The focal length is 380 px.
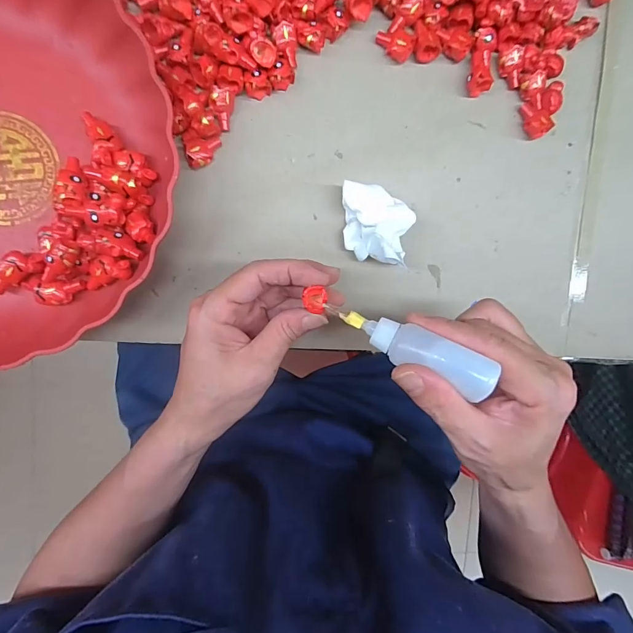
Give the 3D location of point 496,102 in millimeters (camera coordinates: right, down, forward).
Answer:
(132, -156, 275)

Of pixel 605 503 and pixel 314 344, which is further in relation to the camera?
pixel 605 503

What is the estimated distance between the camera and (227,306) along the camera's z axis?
0.688 ft

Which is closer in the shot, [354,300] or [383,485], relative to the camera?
[354,300]

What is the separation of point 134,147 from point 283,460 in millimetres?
272

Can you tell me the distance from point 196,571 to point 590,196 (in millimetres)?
368

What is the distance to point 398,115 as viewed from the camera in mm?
272

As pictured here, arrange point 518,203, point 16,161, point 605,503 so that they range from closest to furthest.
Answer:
1. point 16,161
2. point 518,203
3. point 605,503

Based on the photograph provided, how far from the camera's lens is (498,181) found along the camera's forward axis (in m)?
0.28

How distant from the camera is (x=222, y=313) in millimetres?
210

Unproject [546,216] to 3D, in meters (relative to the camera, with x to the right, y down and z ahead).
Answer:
(0.176, -0.077, 0.287)

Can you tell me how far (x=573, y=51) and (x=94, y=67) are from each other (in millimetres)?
341

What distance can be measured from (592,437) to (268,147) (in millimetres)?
657

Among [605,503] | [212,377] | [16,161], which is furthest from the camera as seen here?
[605,503]

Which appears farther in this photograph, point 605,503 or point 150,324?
point 605,503

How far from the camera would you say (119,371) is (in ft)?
1.47

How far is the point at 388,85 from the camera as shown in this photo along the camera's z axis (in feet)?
0.88

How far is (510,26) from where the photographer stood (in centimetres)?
25.7

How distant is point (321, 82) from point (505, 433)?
25.4 cm

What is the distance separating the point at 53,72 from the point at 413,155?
25.3 cm

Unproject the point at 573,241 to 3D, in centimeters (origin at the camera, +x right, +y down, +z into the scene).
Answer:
(20.0, -5.9, 29.2)

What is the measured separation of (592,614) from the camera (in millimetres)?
273

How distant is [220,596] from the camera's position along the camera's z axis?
19.0cm
